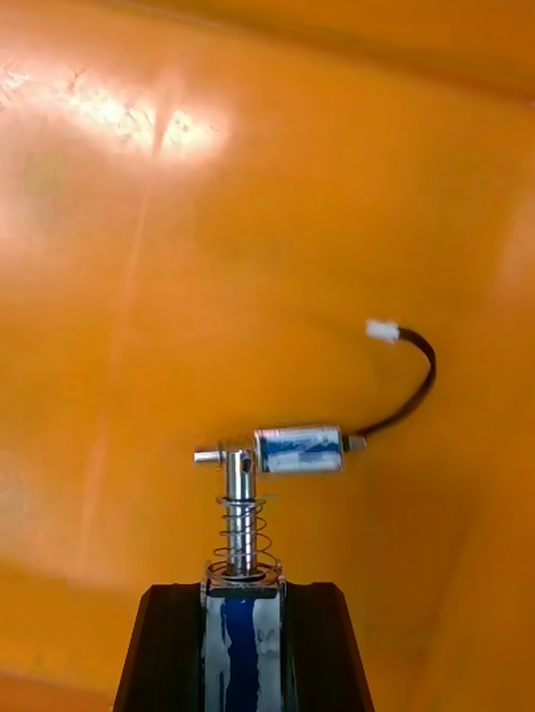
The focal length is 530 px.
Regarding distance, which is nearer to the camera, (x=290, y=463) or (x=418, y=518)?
(x=290, y=463)

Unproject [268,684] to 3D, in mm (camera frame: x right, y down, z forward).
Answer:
(0, 57, 90)

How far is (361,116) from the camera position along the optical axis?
17.6 centimetres

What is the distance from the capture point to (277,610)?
9.3 centimetres

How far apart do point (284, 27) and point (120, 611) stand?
228mm

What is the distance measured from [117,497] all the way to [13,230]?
4.22 inches

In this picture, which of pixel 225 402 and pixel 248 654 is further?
pixel 225 402

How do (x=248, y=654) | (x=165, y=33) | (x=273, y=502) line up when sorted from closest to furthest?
(x=248, y=654) → (x=165, y=33) → (x=273, y=502)

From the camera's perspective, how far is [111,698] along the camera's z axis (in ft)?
0.734

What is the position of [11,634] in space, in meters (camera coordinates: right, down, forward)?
(-0.109, 0.119, 0.217)

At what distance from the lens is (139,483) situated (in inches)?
7.98

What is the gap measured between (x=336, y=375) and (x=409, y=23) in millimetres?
115

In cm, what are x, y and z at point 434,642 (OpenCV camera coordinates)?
(7.0, 12.1, 22.3)

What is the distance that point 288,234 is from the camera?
184 mm

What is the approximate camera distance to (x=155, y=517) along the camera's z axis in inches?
8.12

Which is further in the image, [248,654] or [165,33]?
[165,33]

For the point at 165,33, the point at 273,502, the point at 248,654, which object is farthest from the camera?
the point at 273,502

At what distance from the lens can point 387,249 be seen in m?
0.186

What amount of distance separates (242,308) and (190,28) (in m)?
0.094

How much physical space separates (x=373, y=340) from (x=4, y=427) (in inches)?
5.65

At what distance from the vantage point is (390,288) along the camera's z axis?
189 millimetres

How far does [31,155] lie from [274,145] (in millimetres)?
84

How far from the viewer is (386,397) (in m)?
0.198
